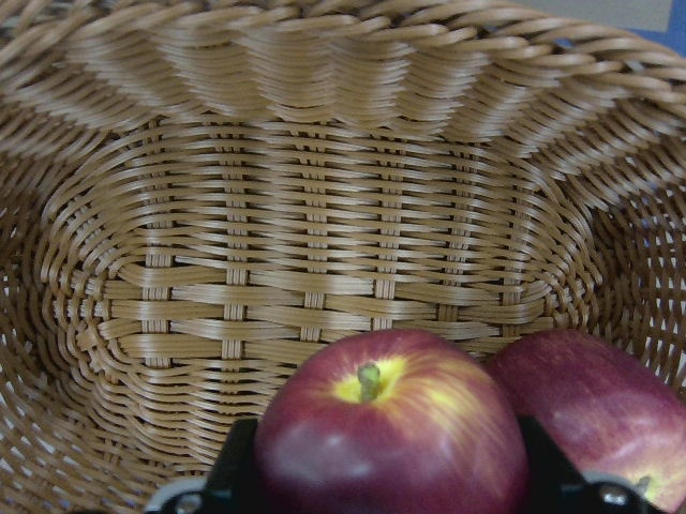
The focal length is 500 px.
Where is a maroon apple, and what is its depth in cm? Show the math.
Pixel: (389, 423)
Edge pixels: (261, 421), (516, 421)
Size in the image = 516 − 261 = 255 px
Real size ≈ 6.9 cm
Depth = focal length × real size / size in the image = 500 × 6.9 / 255 = 13.5 cm
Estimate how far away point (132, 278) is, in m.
0.21
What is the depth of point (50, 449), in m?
0.21
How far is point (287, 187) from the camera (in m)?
0.21
